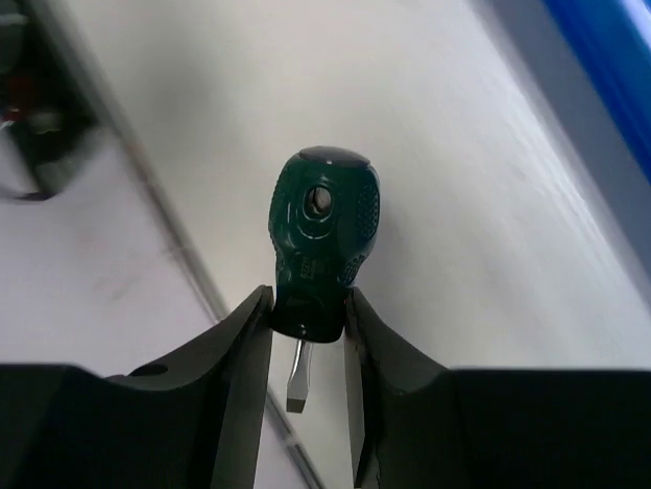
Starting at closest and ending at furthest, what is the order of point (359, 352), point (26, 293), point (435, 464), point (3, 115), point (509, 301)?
point (435, 464)
point (359, 352)
point (509, 301)
point (3, 115)
point (26, 293)

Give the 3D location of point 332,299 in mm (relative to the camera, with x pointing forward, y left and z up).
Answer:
(127, -2, -17)

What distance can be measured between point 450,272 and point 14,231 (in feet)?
1.21

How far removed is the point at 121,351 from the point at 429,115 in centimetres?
29.6

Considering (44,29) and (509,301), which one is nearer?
(509,301)

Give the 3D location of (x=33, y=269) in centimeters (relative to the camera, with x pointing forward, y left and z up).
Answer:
(35.6, 25.7, -2.2)

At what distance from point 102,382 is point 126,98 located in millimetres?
294

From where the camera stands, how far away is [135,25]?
0.883ft

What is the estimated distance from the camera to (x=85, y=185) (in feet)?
1.02

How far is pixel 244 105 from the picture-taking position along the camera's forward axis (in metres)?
0.25

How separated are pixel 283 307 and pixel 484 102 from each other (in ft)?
0.48

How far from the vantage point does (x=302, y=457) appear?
28.7 centimetres

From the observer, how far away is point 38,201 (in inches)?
13.27

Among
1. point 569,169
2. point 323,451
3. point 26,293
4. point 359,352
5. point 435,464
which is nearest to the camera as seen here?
point 435,464

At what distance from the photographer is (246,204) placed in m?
0.26

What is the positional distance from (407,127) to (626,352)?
0.512 feet

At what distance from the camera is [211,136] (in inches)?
10.36

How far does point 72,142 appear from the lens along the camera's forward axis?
30.8cm

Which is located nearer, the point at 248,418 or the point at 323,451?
the point at 248,418

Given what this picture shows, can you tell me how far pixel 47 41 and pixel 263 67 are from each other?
179 mm

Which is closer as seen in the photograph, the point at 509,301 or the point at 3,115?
the point at 509,301

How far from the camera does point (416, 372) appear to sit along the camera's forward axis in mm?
73

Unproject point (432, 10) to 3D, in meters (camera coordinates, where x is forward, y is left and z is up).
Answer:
(0.200, -0.053, 0.115)
